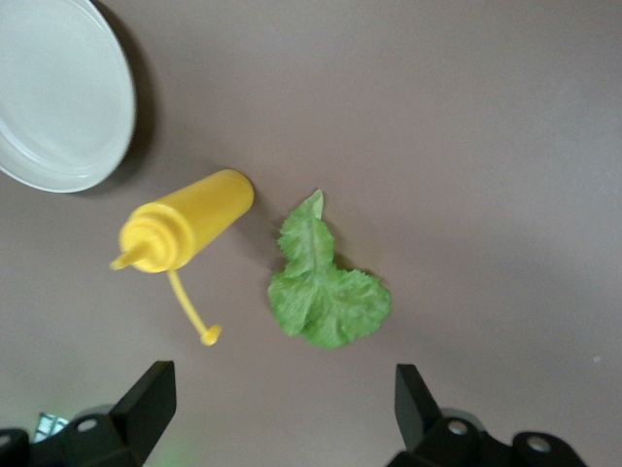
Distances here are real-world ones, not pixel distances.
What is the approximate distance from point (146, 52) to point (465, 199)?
31.9 cm

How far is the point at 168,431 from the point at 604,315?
1.778 ft

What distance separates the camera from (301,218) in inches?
14.22

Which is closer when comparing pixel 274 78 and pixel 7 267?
pixel 274 78

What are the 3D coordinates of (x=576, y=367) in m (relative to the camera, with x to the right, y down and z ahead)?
(0.267, 0.134, 0.378)

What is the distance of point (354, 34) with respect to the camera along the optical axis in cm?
30.7

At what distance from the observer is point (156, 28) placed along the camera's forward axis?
13.04 inches

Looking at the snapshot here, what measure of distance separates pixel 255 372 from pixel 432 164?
311 millimetres

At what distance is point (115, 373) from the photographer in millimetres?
495

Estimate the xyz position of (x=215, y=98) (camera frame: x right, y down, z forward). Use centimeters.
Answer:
(-9.0, -12.5, 34.5)

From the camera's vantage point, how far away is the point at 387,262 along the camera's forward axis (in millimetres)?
372

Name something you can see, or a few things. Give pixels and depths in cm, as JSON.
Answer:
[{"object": "crinkled green lettuce leaf", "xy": [325, 288], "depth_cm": 37.5}]

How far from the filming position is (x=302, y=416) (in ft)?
1.52

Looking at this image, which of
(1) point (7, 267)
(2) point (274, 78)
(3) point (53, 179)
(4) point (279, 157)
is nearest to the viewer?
(2) point (274, 78)

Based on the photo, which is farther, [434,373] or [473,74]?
[434,373]

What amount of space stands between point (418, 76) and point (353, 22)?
0.225 feet

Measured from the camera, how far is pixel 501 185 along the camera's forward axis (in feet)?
1.08

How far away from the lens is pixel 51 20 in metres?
0.34
